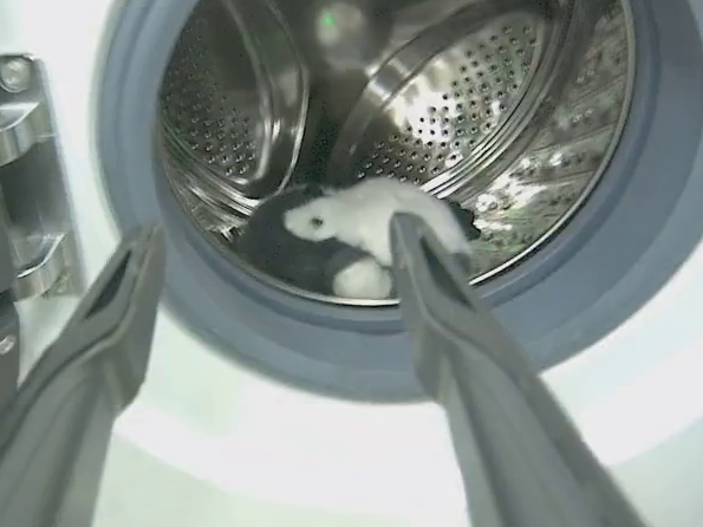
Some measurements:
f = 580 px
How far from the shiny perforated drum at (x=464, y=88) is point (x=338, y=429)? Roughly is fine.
About 0.41 meters.
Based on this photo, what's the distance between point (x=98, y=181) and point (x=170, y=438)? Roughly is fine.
About 0.18 meters, straight-line.
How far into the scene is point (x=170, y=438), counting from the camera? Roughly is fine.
Approximately 0.39 meters.
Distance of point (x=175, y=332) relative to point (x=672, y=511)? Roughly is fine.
Roughly 0.38 meters.
